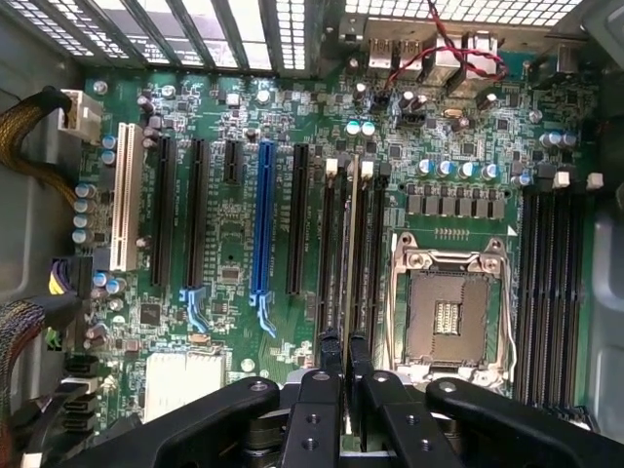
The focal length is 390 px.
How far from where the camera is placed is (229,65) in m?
0.23

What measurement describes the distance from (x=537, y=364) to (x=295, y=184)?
0.602 feet

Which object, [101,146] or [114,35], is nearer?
[114,35]

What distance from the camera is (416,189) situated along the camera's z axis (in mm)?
236

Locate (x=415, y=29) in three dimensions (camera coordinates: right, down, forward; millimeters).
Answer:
(57, -114, 208)

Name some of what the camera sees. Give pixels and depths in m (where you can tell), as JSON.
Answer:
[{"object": "CPU socket", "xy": [453, 311], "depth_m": 0.235}, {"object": "ram", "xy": [350, 253]}]

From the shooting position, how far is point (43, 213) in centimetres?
21.3

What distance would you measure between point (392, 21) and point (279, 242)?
13.7 centimetres

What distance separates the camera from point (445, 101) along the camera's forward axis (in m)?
0.24

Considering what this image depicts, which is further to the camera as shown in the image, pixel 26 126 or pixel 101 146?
pixel 101 146

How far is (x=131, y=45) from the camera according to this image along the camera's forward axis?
20.7 cm

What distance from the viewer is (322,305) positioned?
0.764ft

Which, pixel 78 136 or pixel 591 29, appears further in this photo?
pixel 78 136

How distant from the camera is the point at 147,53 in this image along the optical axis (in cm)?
21.6

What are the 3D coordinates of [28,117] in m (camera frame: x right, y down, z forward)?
(-0.124, -0.053, 0.166)

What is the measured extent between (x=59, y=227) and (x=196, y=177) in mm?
86

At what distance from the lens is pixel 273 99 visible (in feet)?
0.77

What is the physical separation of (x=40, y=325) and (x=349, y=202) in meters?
0.17
